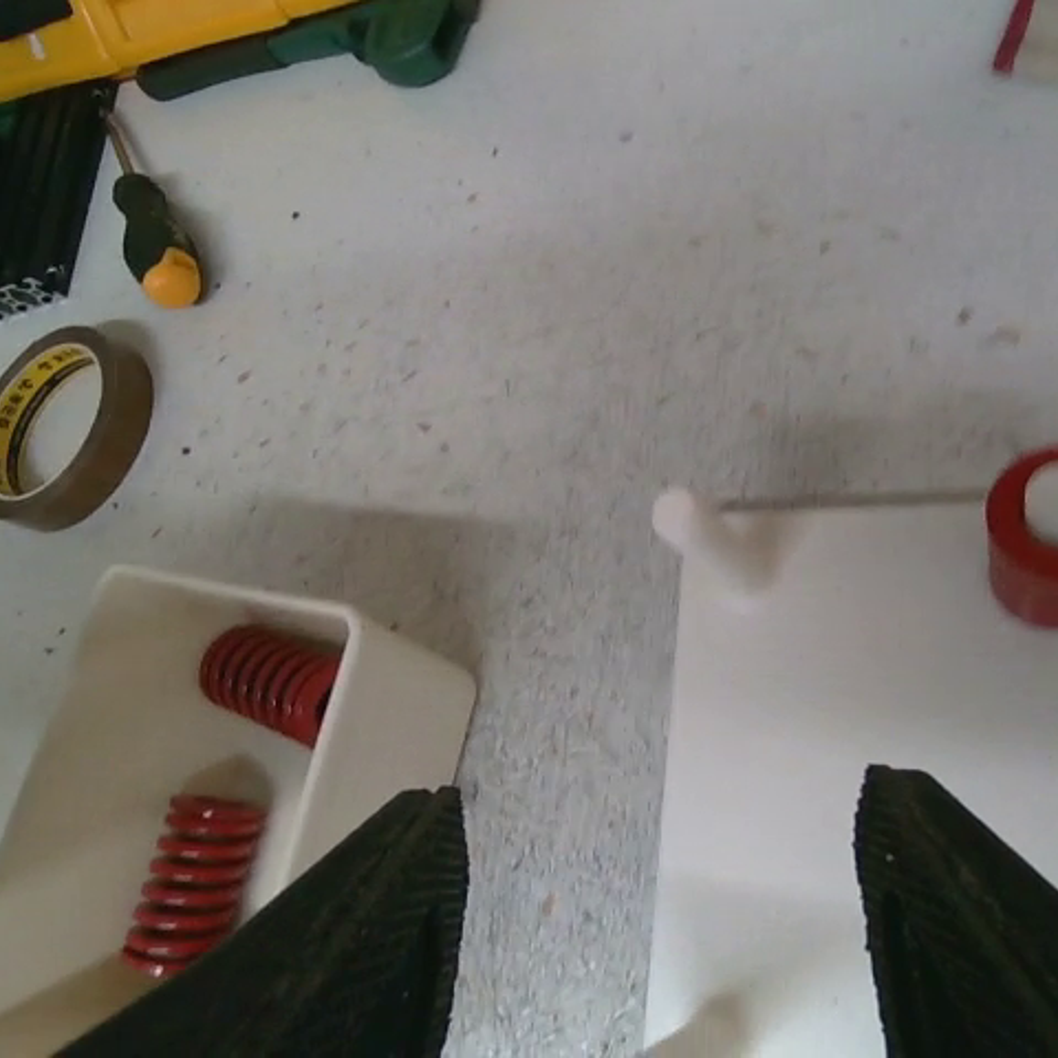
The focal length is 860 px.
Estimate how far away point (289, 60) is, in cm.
43.6
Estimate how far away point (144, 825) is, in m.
0.289
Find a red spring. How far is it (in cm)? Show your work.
Location: (186, 913)
Edge pixels: (153, 874), (239, 902)
Size in the image = √((239 - 153)² + (902 - 874)²) = 90 px
Physical size ≈ 2.8 cm
Depth = focal length × physical size / size in the image = 860 × 2.8 / 90 = 26.8 cm
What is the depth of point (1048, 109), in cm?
27.2
